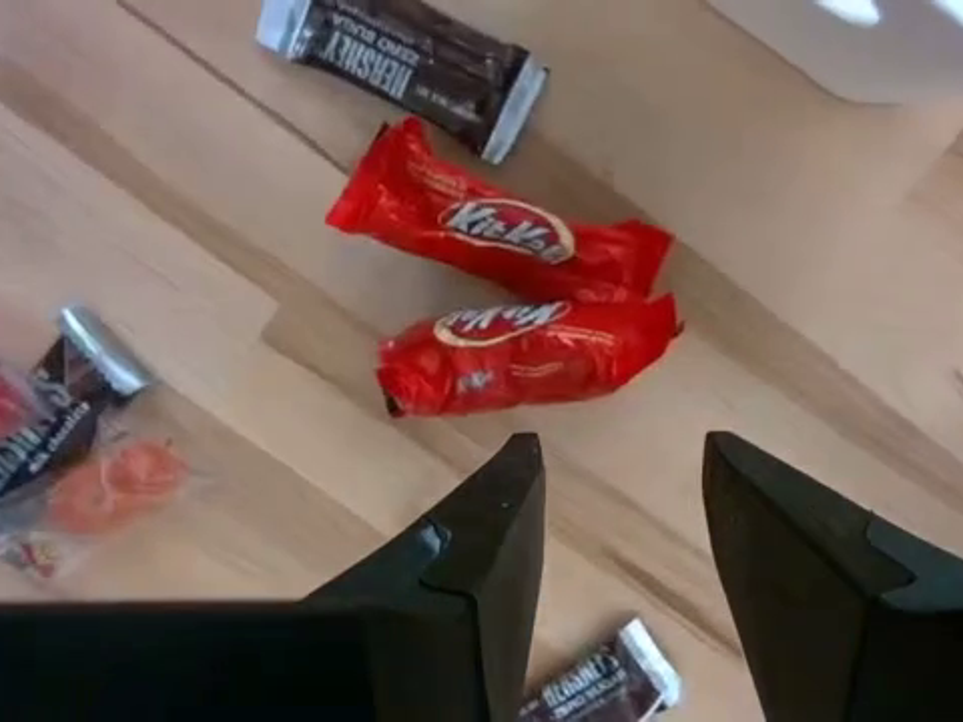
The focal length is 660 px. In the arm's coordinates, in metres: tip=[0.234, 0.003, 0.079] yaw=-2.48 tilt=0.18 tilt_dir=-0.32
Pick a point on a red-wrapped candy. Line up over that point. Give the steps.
Red-wrapped candy: at (414, 201)
Where the gripper would land: (644, 376)
Offset right in the picture ≈ -0.059 m
Offset up in the picture ≈ 0.045 m
Picture right, in the arm's axes = (cos(yaw), sin(yaw)) = (cos(-2.48), sin(-2.48)) = (-0.789, -0.614)
Picture up, in the arm's axes = (-sin(yaw), cos(yaw)) = (0.614, -0.789)
Move = offset right × picture right + offset up × picture up = -0.059 × (-0.789, -0.614) + 0.045 × (0.614, -0.789) = (0.074, 0.001) m
New position = tip + move = (0.234, 0.003) + (0.074, 0.001) = (0.308, 0.004) m
Length of the move = √(0.074² + 0.001²) = 0.074 m
Lined up before the move (within 0.02 m)? 0.074 ≥ 0.02, so no
